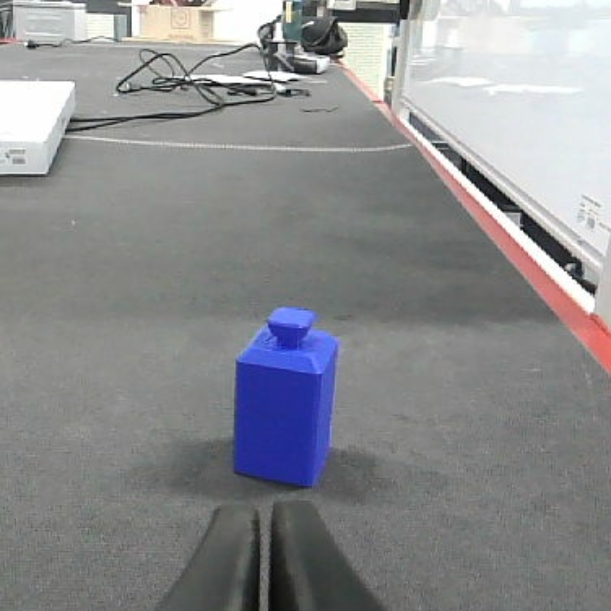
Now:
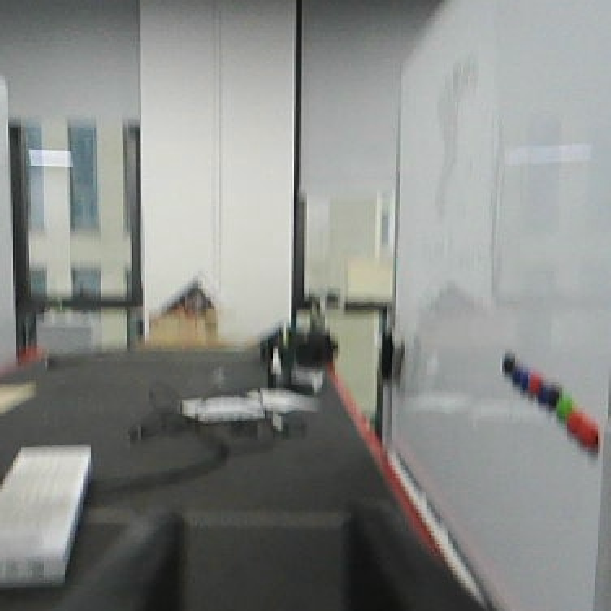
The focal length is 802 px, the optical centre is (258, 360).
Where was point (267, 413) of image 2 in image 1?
[267, 81]
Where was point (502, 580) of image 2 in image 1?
[525, 164]
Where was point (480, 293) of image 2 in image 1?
out of view
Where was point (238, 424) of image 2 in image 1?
[235, 86]
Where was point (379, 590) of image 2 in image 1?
on the gripper
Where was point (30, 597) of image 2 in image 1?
[10, 182]
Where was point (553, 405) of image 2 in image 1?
out of view
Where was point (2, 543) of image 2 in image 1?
out of view
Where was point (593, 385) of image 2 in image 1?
out of view
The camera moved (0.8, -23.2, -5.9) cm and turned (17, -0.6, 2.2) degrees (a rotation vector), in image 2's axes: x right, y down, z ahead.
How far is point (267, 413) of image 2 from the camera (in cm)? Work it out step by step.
Same point in image 1: (267, 81)
Lens distortion: small
With the camera's turn undone = (267, 81) rotated by (-17, 0.6, -2.2) degrees = (269, 329)
Parallax in y = 329 − 413 = -84 px
Pixels from centre = 329 − 360 = -31 px
Depth = (focal length × move down − pixels from centre × move ahead) / parallax = (802 × (-23.2) − (-31) × (-5.9)) / (-84) = (-18606.4 − 182.9) / (-84) = -18789.3 / (-84) = 223.7 cm
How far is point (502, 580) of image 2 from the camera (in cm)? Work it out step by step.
Same point in image 1: (525, 164)
Lens distortion: small
With the camera's turn undone = (525, 164) rotated by (-17, 0.6, -2.2) degrees = (524, 396)
Parallax in y = 396 − 580 = -184 px
Pixels from centre = 396 − 360 = 36 px
Depth = (focal length × move down − pixels from centre × move ahead) / parallax = (802 × (-23.2) − 36 × (-5.9)) / (-184) = (-18606.4 − (-212.4)) / (-184) = -18394 / (-184) = 100.0 cm
